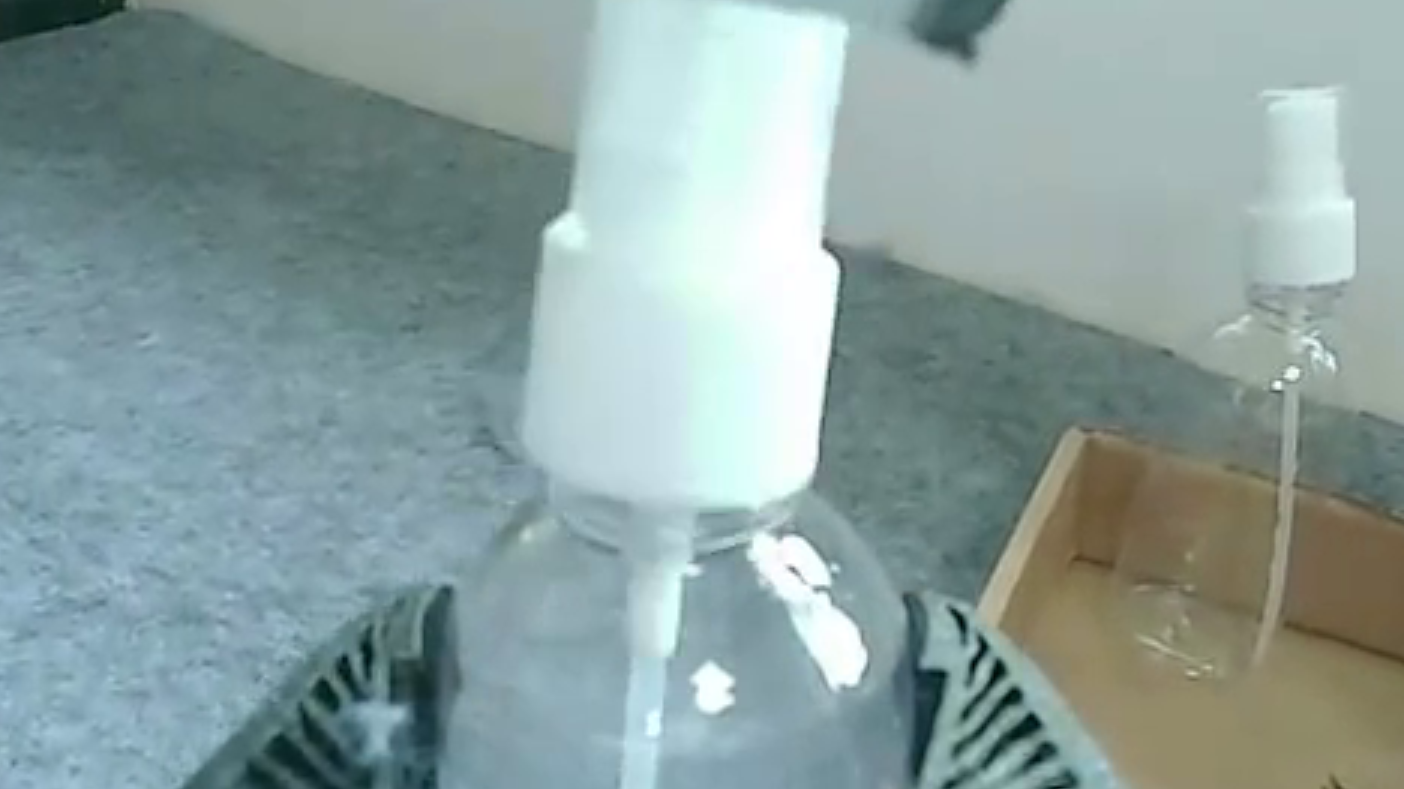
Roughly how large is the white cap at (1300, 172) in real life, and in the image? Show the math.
True size ~ 4.1 cm
Edge pixels: (1300, 91), (1300, 286)
Size in the image = 286 - 91 = 195 px
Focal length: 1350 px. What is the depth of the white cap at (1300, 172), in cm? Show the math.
Depth = focal length * true size / size in the image = 1350 * 4.1 / 195 = 28.4 cm
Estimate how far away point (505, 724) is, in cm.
10.9
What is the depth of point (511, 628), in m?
0.110
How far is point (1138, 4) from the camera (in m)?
0.450
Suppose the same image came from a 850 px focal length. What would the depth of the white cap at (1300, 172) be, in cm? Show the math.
Depth = focal length * true size / size in the image = 850 * 4.1 / 195 = 17.9 cm
